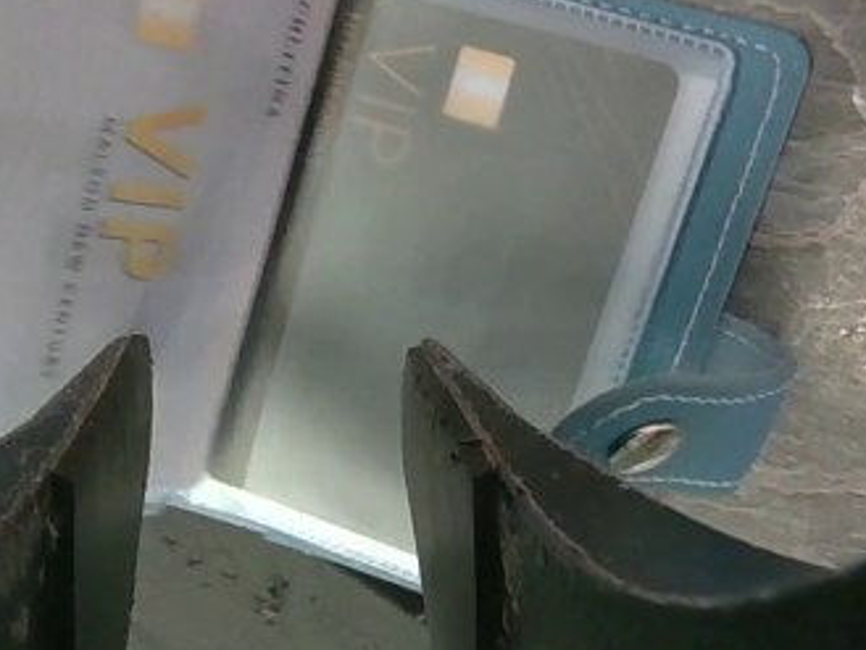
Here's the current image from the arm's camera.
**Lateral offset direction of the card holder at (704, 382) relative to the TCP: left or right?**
From what I can see, right.

